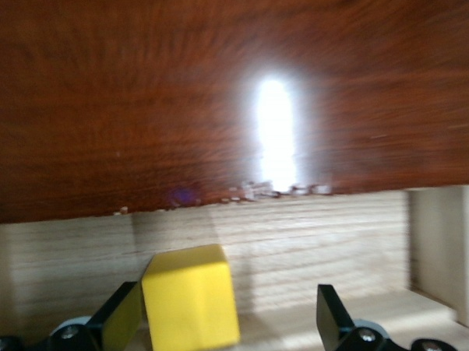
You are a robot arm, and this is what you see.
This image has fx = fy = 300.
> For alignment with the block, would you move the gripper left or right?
left
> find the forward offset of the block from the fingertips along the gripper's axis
~0.008 m
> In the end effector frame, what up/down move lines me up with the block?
0.011 m down
